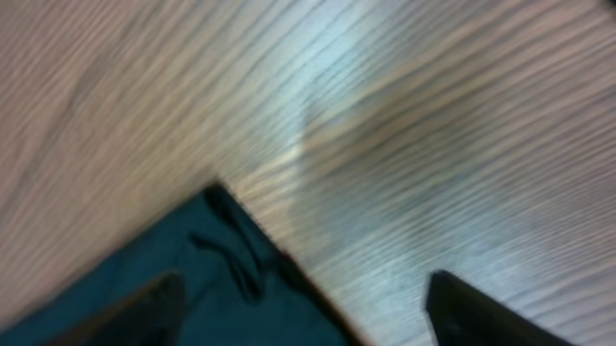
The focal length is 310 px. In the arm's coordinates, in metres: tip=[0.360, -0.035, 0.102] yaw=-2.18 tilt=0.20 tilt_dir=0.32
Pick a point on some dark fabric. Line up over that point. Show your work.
Dark fabric: pixel (206, 243)
Going straight down, the gripper lands at: (334, 175)
Gap right in the picture ≈ -0.094 m
Gap up in the picture ≈ -0.059 m
Picture right, in the arm's axes = (cos(yaw), sin(yaw)) = (cos(-2.18), sin(-2.18)) = (-0.572, -0.820)
Picture up, in the arm's axes = (-sin(yaw), cos(yaw)) = (0.820, -0.572)
Move = gap right × picture right + gap up × picture up = -0.094 × (-0.572, -0.820) + (-0.059) × (0.820, -0.572) = (0.005, 0.111) m
New position = tip + move = (0.360, -0.035) + (0.005, 0.111) = (0.365, 0.076) m
Distance to move = √(0.005² + 0.111²) = 0.111 m
Already lined up (within 0.02 m)? 0.111 ≥ 0.02, so no
